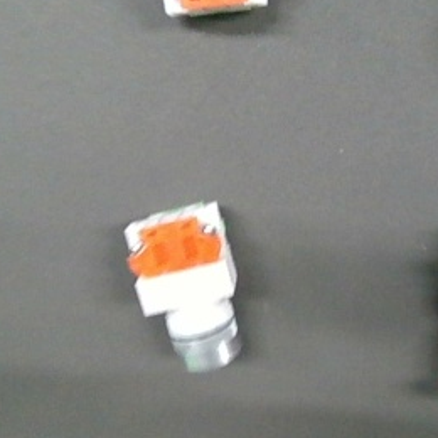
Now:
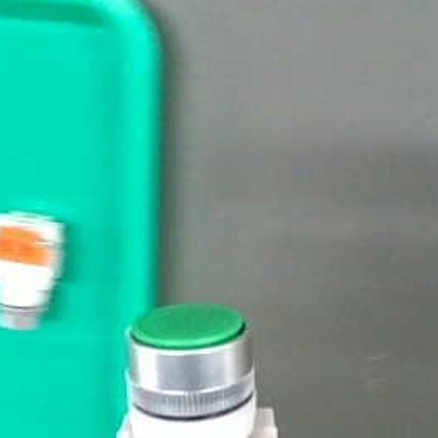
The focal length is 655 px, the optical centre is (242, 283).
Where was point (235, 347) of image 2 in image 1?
moved
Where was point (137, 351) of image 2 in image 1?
moved
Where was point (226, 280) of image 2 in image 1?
out of view
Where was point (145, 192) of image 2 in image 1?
out of view
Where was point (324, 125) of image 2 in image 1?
out of view
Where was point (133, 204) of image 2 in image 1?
out of view
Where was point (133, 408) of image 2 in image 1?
moved
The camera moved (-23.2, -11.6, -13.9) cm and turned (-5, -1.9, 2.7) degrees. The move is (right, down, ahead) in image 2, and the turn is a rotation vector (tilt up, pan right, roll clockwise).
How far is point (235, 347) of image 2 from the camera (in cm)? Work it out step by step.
Same point in image 1: it moved, so can't triangulate
Depth by eye ≈ 14.0 cm
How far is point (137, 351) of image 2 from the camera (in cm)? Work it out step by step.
Same point in image 1: it moved, so can't triangulate
Depth by eye ≈ 13.9 cm
